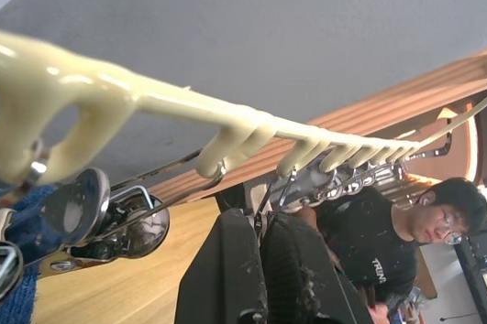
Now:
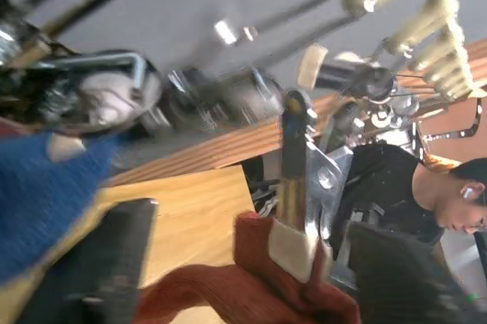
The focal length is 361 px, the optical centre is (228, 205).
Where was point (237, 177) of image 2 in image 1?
[211, 208]
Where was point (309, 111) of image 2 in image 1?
moved
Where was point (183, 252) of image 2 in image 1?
[155, 288]
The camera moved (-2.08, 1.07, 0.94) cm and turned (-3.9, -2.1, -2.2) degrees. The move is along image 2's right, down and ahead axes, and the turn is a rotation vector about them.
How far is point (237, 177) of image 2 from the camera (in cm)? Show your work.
Same point in image 1: (211, 208)
Lens distortion: small
Corrected for the turn = (211, 208) rotated by (3.9, 2.1, 2.2) degrees = (225, 183)
Parallax in x = 225 − 237 = -12 px
Pixels from centre = 225 − 228 = -3 px
Depth = (focal length × move right − pixels from centre × move ahead) / parallax = (361 × (-2.08) − (-3) × 0.94) / (-12) = (-750.88 − (-2.82)) / (-12) = -748.06 / (-12) = 62.3 cm
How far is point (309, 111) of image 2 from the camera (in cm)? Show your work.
Same point in image 1: it moved, so can't triangulate
Estimated depth ≈ 12.2 cm
